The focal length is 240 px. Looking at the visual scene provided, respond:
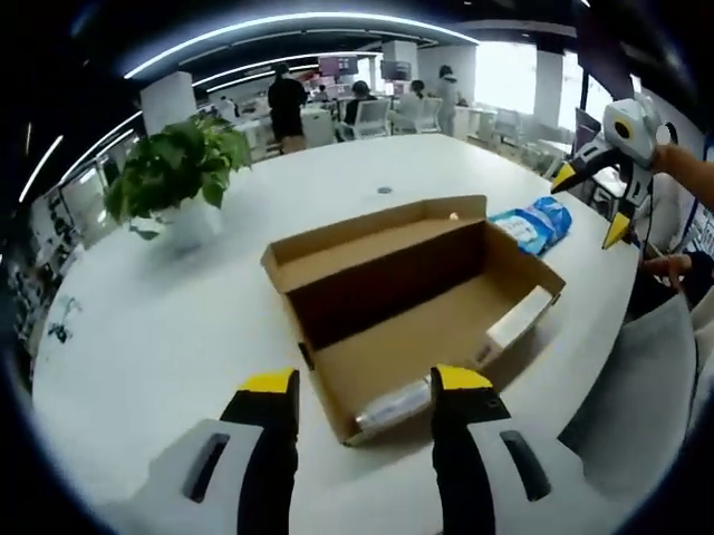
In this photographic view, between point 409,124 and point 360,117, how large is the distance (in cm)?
80.4

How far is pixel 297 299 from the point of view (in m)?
0.234

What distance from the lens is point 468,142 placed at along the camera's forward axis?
3.917m

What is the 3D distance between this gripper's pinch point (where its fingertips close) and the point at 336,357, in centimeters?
15.1

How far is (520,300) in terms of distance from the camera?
28.6cm

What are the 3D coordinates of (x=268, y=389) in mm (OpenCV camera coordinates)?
(-42, 54, 86)

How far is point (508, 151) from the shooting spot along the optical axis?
11.601ft

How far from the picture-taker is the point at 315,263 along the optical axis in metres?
0.318

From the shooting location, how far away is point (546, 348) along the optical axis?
0.787 feet

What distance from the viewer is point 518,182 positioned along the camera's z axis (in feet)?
2.139

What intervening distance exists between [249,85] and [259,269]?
6722 mm

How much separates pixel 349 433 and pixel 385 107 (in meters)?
2.954

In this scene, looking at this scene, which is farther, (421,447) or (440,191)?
(440,191)

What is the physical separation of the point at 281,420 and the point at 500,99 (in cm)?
580.9

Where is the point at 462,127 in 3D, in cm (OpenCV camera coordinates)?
(177.4, -253.1, 353.6)

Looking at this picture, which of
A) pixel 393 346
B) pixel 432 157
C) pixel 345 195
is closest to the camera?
pixel 393 346

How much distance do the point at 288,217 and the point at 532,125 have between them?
4.903 meters

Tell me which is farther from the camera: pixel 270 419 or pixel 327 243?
pixel 327 243

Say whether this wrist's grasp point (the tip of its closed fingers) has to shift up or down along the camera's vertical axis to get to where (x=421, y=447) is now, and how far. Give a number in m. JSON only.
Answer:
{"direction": "down", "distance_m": 0.132}

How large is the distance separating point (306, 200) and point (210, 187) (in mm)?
261

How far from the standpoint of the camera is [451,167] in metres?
0.711

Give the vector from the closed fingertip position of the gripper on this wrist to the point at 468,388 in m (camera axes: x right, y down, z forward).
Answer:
(0.049, 0.006, -0.034)

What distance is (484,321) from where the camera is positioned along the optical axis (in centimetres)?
28.4

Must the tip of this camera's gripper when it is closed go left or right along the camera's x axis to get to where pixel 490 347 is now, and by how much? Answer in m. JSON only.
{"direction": "right", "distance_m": 0.128}

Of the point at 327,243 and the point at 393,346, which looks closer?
the point at 393,346

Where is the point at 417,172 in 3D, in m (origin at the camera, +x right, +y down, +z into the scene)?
(0.160, -0.286, 0.674)

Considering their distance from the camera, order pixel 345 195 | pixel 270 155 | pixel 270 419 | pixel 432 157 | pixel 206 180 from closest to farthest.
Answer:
pixel 270 419
pixel 206 180
pixel 345 195
pixel 432 157
pixel 270 155
